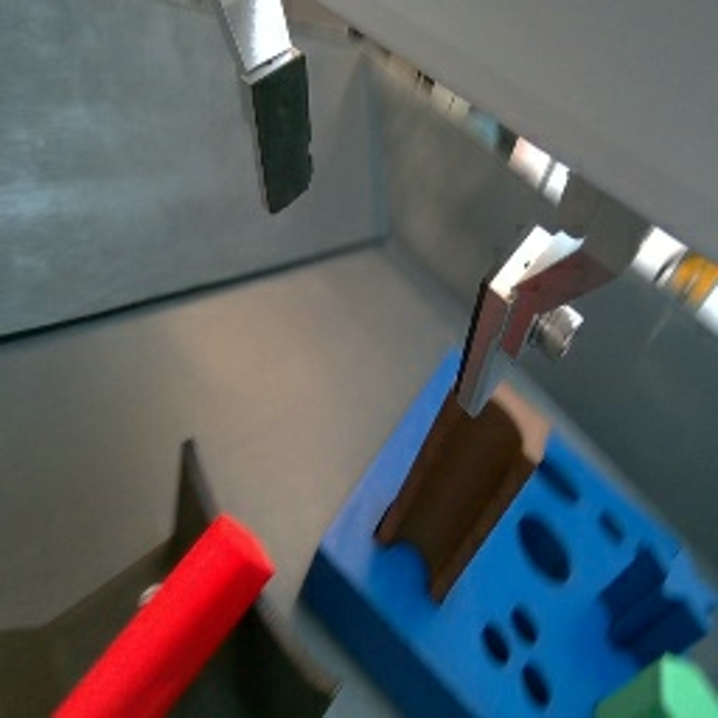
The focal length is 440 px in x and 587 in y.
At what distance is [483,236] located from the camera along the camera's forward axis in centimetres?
55.2

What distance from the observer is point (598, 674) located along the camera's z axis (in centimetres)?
26.7

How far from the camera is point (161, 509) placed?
284 millimetres

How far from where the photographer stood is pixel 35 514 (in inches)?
10.05

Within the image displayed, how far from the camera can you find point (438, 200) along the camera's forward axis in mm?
583

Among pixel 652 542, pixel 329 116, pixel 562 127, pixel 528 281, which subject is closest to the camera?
pixel 562 127

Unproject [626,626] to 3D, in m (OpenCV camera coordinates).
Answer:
(0.177, 0.129, 0.278)

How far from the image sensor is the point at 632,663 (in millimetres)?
280

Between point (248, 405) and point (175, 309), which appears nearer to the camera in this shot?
point (248, 405)

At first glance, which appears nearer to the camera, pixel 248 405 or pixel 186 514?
pixel 186 514

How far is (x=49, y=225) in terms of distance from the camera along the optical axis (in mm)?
332

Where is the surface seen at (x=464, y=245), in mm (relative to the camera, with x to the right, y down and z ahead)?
(147, -110, 567)

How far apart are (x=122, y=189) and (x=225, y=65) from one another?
0.518 feet

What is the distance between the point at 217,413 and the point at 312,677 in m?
0.190

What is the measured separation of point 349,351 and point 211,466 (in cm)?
17.6

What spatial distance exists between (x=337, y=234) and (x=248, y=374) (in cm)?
22.7

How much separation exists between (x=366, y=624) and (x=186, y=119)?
1.216ft

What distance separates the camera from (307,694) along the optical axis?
19.8cm

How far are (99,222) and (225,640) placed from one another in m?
0.269

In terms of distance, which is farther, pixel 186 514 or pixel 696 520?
pixel 696 520

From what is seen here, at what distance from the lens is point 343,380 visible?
16.51 inches

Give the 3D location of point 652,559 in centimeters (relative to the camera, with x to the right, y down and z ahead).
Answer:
(19.1, 9.5, 27.4)

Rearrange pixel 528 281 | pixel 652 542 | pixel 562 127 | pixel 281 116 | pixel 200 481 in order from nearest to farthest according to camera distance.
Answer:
pixel 562 127 → pixel 528 281 → pixel 281 116 → pixel 200 481 → pixel 652 542
